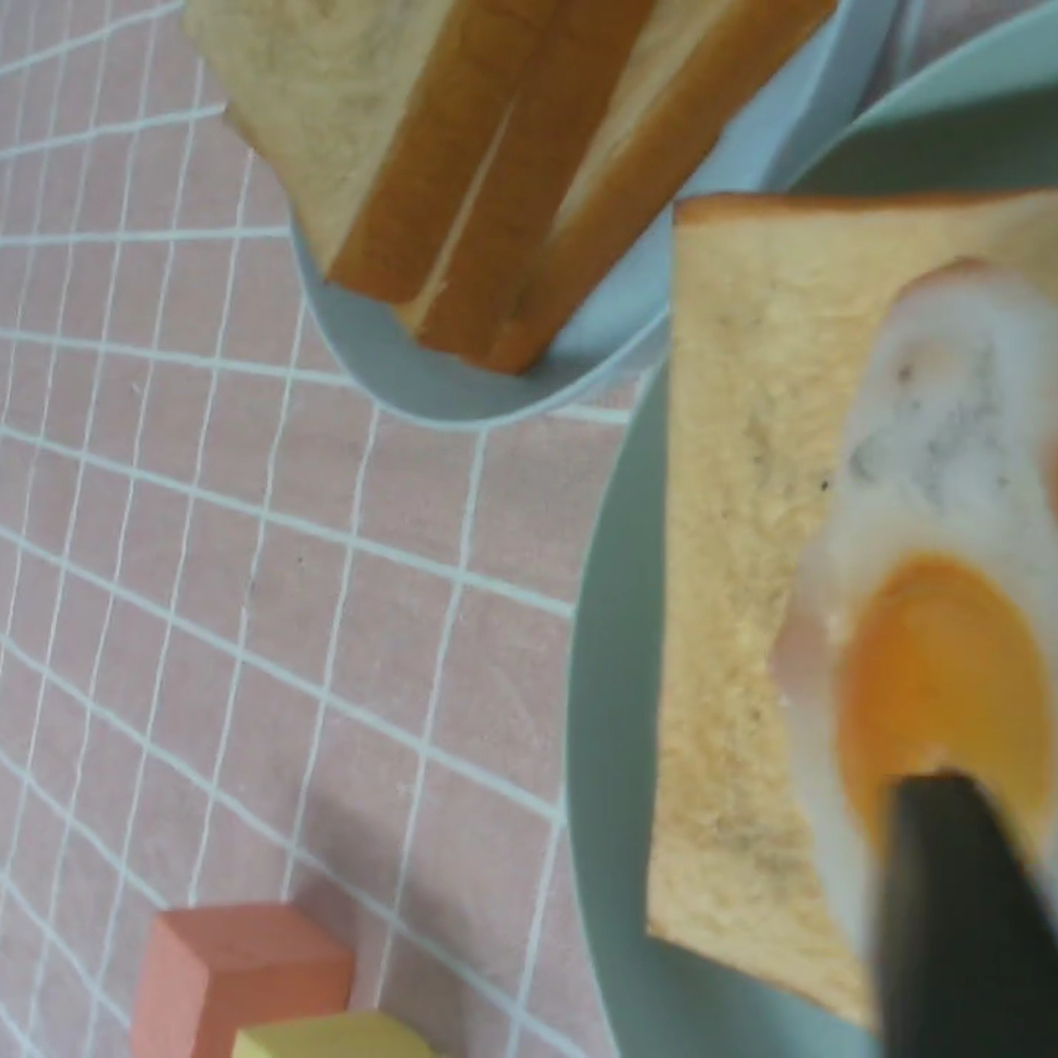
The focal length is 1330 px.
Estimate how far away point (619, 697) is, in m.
0.231
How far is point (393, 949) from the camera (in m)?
0.294
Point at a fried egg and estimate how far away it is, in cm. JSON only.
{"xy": [977, 651], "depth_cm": 12.0}
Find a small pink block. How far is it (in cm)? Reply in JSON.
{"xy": [246, 967], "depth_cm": 29.1}
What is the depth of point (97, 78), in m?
0.501
